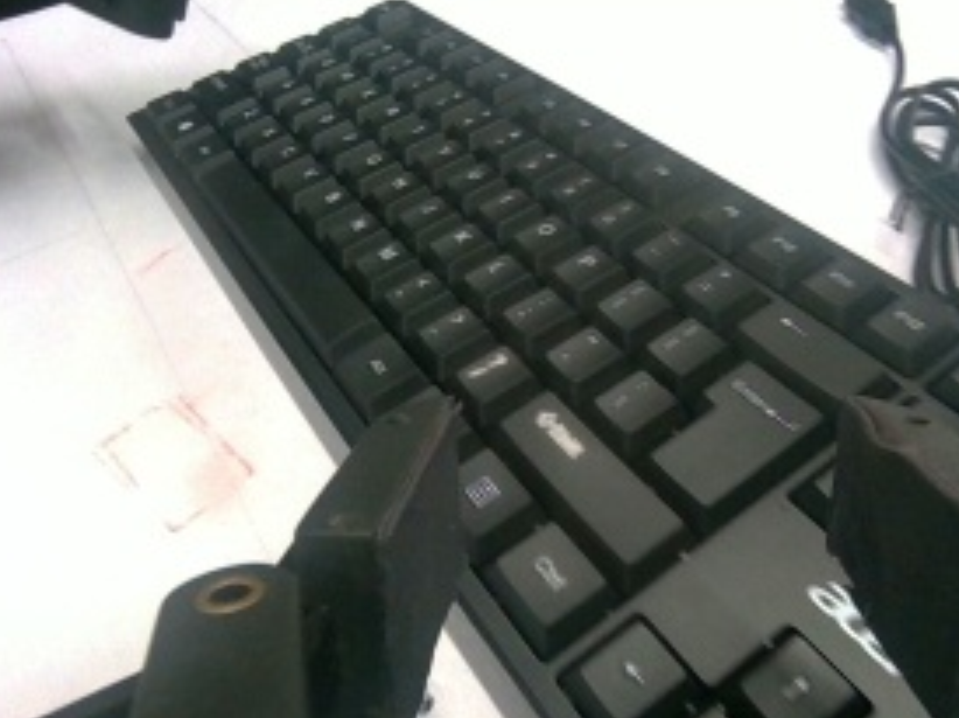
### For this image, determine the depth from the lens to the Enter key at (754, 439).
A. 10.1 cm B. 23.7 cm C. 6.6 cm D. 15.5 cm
D. 15.5 cm

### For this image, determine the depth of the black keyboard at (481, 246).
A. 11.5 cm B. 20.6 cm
B. 20.6 cm

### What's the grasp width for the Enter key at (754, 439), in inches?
0.8 in

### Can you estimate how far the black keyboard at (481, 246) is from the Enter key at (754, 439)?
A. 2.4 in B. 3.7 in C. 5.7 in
B. 3.7 in

